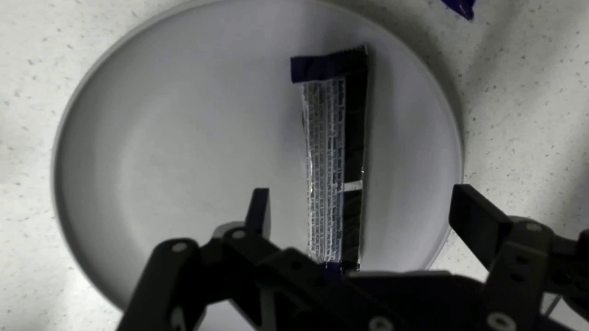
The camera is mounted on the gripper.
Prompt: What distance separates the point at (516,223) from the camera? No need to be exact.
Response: Roughly 12cm.

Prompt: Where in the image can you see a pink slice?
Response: I don't see any pink slice in this image.

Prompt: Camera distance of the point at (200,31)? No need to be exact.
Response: It's about 18cm away.

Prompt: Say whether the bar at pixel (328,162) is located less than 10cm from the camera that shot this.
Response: no

